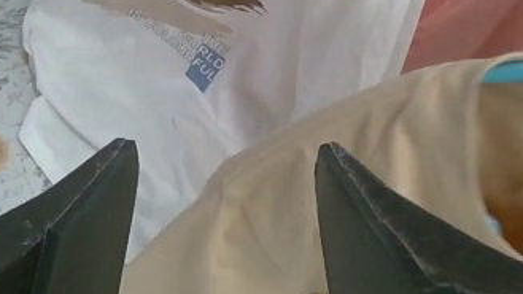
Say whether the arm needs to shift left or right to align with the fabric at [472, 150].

Right

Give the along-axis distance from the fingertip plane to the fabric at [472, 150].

7.3 cm

